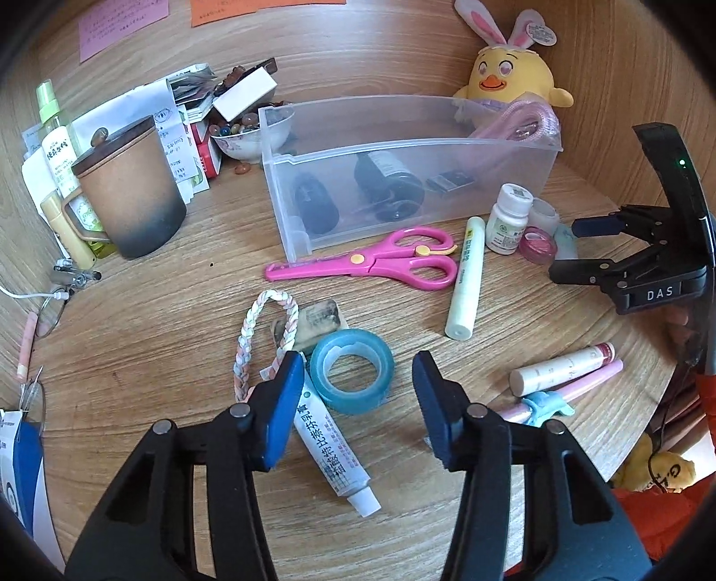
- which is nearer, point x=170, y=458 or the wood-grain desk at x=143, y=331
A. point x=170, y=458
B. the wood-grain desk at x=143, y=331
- A. point x=170, y=458
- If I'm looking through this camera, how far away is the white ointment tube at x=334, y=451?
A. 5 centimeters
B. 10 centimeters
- B. 10 centimeters
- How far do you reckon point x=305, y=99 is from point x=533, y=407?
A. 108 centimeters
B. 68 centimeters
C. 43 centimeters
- C. 43 centimeters
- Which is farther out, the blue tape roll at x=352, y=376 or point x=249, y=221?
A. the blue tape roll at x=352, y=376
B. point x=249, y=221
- B. point x=249, y=221
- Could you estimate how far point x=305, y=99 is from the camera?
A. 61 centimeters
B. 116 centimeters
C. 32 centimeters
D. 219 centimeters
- C. 32 centimeters
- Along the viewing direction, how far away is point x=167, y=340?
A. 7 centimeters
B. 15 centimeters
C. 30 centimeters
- B. 15 centimeters
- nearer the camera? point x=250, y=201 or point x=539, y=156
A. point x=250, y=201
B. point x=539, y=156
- B. point x=539, y=156
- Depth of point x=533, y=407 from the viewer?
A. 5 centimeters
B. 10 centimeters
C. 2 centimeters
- B. 10 centimeters
